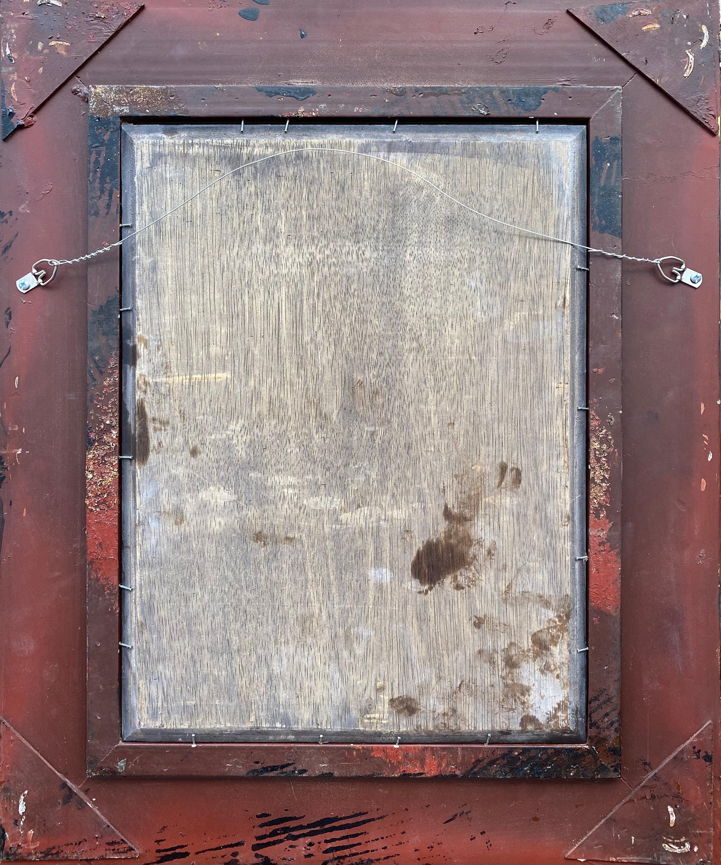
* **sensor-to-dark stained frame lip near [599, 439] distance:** 41.0 centimetres
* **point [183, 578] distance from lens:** 41.7 centimetres
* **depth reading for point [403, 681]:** 41.7 centimetres
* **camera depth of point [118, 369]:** 41.4 centimetres
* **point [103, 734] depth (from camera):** 41.1 centimetres
